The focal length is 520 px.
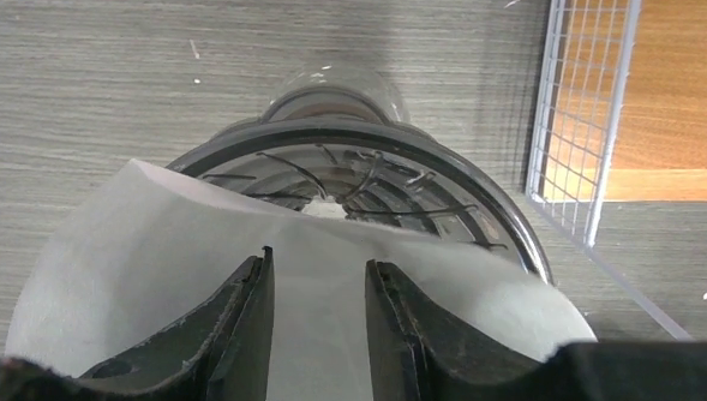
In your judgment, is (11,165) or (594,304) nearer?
(11,165)

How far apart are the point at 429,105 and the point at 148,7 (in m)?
0.169

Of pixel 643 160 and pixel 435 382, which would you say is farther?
pixel 643 160

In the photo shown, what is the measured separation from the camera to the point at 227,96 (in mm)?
302

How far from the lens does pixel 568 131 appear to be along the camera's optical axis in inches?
11.92

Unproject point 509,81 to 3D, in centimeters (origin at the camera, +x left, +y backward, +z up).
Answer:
(-9.0, -30.5, 6.9)

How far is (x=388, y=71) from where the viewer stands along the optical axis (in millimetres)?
300

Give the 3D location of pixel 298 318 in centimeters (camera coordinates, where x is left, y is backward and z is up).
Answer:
(1.6, -14.9, -3.4)

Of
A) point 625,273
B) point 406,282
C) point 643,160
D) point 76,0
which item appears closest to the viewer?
point 406,282

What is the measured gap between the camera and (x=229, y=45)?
0.960ft

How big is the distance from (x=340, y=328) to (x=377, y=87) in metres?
0.186

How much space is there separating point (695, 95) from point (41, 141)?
0.385m

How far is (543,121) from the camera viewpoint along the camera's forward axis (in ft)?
1.004

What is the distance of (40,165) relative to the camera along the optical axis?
0.313m

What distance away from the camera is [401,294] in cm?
11.1

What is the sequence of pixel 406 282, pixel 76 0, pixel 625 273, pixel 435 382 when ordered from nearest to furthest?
pixel 435 382, pixel 406 282, pixel 76 0, pixel 625 273

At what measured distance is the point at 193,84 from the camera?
0.299 metres

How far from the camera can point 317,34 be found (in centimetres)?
29.2

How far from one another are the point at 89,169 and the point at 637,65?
32.7cm

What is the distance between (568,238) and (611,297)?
0.058 metres

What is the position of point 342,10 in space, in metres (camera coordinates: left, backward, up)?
(0.006, -0.288, 0.106)

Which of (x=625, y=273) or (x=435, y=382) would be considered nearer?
(x=435, y=382)

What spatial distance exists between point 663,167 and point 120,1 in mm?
327
